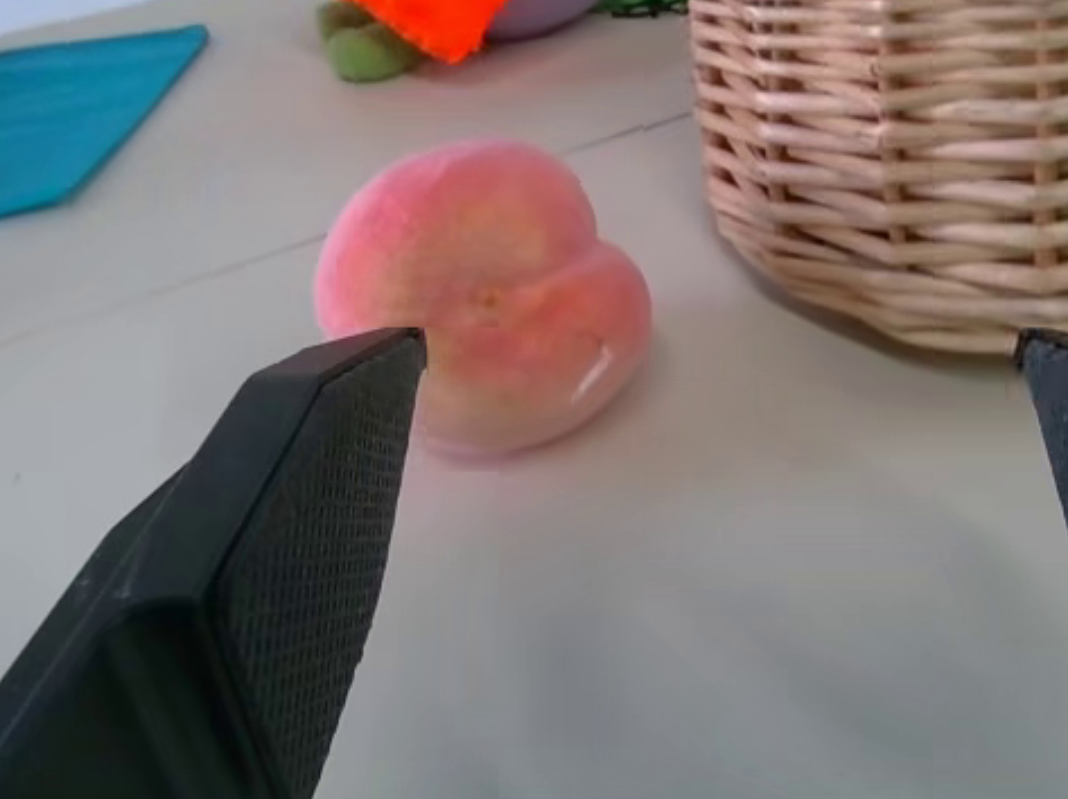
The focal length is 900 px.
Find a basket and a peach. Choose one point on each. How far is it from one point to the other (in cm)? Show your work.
Basket: pixel (1033, 32), depth ≈ 16.8 cm
Peach: pixel (470, 244), depth ≈ 18.9 cm
Difference in the image plane ≈ 11.7 cm
Depth difference = 18.9 − 16.8 = 2.1 cm
Distance = √(difference in the image plane² + depth difference²) = √(11.7² + 2.1²) = 11.9 cm
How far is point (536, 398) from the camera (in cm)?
20.1
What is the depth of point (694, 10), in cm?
23.1
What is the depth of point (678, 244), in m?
0.275
